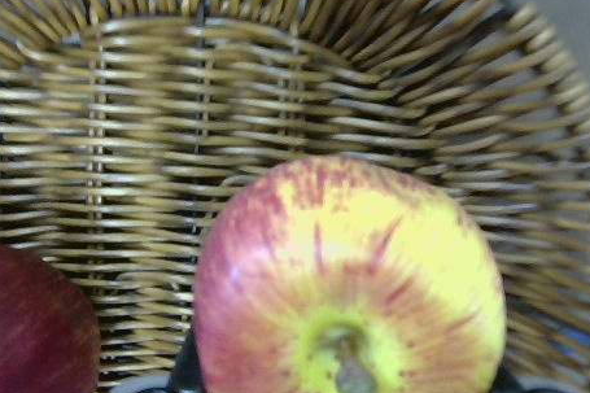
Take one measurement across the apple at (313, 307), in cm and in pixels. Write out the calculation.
Physical size ≈ 5.9 cm
Endpoints: (195, 307), (505, 307)
Size in pixels = 505 - 195 = 310 px
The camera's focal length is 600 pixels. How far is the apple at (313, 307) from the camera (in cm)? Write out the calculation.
Distance = focal length · physical size / size in pixels = 600 · 5.9 / 310 = 11.4 cm
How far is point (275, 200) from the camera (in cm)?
11.4
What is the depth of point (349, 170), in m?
0.117
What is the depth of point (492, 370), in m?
0.111
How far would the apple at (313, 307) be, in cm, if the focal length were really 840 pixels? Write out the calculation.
Distance = focal length · physical size / size in pixels = 840 · 5.9 / 310 = 16.0 cm
